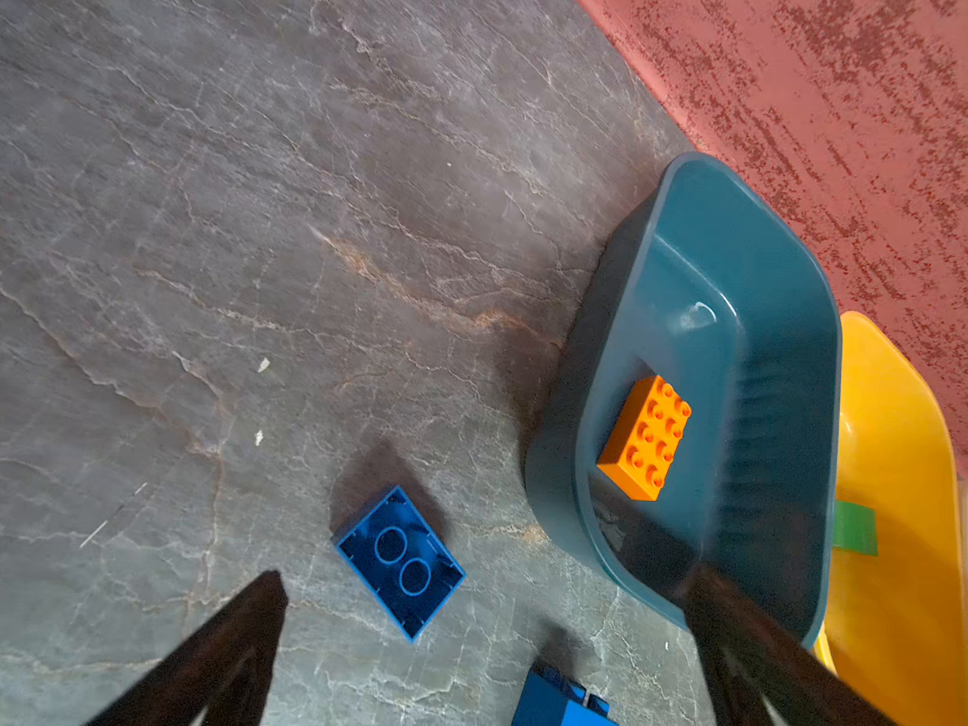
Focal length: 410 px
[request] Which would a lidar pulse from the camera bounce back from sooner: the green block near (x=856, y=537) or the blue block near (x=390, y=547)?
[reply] The blue block.
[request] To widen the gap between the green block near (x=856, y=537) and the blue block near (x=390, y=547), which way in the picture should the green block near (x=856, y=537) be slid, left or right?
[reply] Right.
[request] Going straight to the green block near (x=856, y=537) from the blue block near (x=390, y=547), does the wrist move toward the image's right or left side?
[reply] Right.
